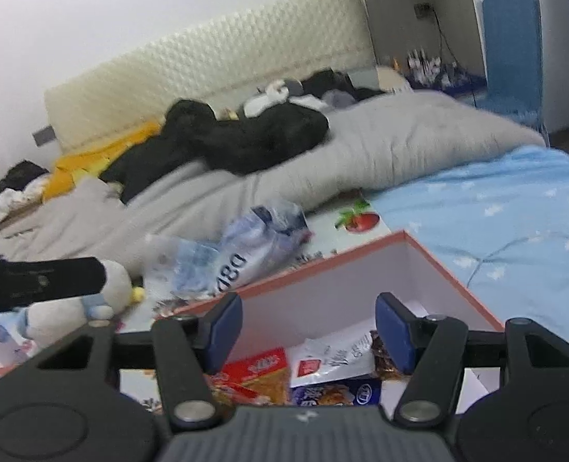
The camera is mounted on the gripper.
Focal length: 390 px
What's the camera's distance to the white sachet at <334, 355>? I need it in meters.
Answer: 0.435 meters
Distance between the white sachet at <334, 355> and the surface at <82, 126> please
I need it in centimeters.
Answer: 200.3 centimeters
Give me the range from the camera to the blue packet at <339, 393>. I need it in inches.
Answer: 16.1 inches
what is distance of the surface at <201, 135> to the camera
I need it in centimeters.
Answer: 104.2 centimeters
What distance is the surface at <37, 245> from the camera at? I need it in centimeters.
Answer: 100.2 centimeters
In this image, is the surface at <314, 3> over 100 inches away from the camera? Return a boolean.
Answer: False
